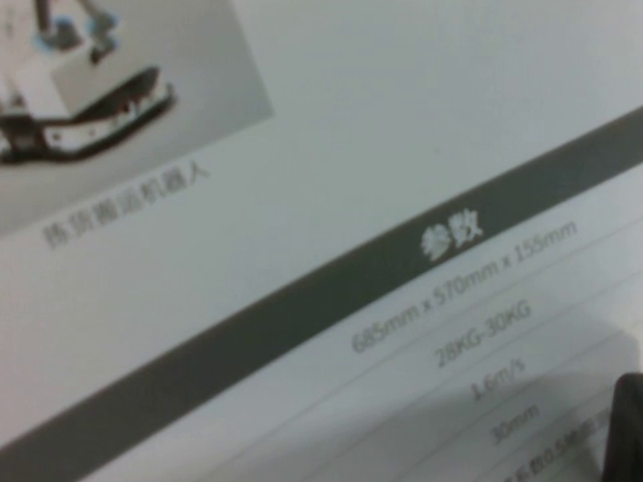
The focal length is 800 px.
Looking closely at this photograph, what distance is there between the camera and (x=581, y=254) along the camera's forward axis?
11.4 centimetres

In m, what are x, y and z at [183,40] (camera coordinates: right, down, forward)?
(-0.015, -0.021, 0.086)

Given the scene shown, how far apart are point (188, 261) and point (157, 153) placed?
12 mm

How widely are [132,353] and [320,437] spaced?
2.6 cm

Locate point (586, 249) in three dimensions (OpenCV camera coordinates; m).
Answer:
(0.038, 0.001, 0.115)

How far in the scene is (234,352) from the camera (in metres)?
0.092

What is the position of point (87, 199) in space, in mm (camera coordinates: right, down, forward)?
(-24, -4, 84)

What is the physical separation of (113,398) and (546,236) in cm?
6.1

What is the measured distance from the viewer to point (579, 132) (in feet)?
0.370

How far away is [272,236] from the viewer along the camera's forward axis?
0.093 m

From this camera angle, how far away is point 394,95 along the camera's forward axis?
0.323ft

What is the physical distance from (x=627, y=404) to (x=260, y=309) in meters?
0.050

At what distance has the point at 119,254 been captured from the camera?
0.281ft

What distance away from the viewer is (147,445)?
0.291ft

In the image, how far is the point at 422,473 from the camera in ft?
0.344

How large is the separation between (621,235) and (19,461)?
0.280 ft

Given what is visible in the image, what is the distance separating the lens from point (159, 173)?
0.285 feet
